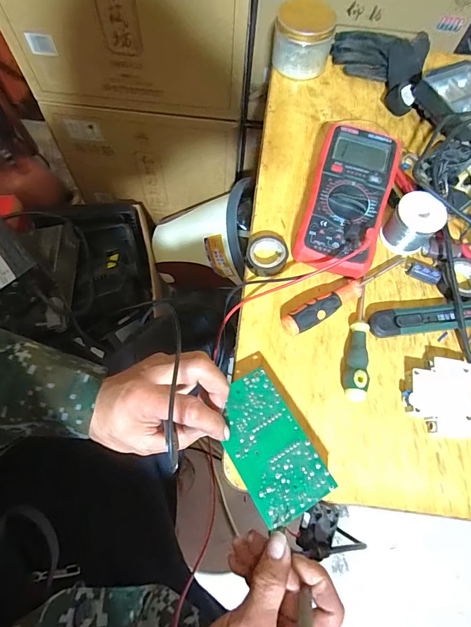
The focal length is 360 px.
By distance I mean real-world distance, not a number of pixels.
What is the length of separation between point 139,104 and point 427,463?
70.9 cm

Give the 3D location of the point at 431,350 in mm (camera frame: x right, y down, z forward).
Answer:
(215, 41, 392)

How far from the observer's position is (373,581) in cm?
77.7

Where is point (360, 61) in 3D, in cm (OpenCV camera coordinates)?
(18.8, -38.0, 53.8)

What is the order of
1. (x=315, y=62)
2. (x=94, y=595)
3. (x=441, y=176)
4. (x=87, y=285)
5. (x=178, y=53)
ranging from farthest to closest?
(x=87, y=285) → (x=178, y=53) → (x=315, y=62) → (x=441, y=176) → (x=94, y=595)

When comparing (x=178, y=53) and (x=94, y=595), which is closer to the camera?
(x=94, y=595)

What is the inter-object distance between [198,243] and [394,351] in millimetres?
514

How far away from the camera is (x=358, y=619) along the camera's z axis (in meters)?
0.759

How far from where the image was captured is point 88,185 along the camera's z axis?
0.856 m

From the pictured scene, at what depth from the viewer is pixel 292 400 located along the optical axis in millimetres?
366

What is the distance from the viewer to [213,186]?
0.842m

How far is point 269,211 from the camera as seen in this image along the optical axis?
448 millimetres

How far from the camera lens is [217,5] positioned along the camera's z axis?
510 millimetres

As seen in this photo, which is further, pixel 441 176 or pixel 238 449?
pixel 441 176

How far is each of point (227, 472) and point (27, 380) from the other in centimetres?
20.0

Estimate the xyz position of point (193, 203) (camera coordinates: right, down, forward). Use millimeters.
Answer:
(-106, -277, 901)

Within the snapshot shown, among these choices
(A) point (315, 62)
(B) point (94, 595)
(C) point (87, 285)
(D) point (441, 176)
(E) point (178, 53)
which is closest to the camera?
(B) point (94, 595)

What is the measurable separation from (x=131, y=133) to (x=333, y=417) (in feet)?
2.165

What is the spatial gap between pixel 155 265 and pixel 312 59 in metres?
0.531

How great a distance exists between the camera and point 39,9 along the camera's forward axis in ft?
1.694

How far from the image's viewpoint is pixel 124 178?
831 mm

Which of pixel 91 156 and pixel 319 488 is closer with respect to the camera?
pixel 319 488

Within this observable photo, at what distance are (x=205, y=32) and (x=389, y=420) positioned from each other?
0.597 m
